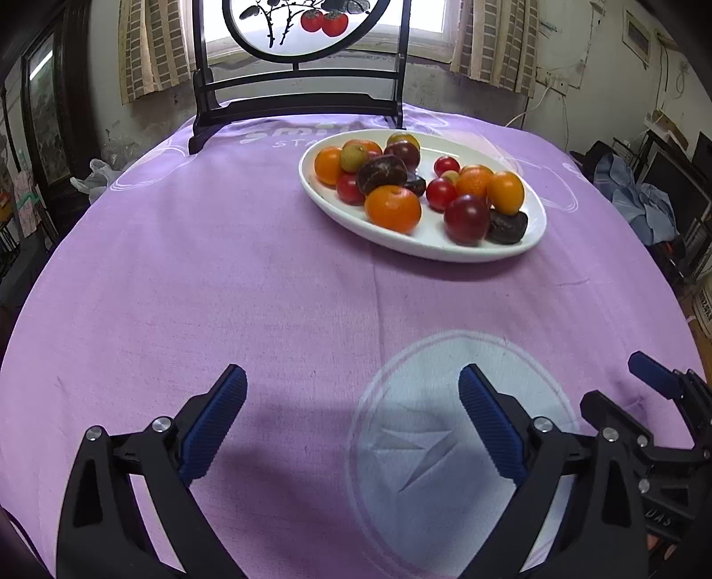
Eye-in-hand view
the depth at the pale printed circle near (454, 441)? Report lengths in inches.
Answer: Estimated at 5.0in.
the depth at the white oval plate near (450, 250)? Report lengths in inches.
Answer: Estimated at 6.5in.
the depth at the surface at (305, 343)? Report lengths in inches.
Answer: Estimated at 6.3in.
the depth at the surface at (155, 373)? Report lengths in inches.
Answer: Estimated at 5.4in.
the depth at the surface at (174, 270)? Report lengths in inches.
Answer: Estimated at 7.5in.
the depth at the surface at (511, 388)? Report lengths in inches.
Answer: Estimated at 5.7in.
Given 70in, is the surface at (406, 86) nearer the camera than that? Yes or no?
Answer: yes
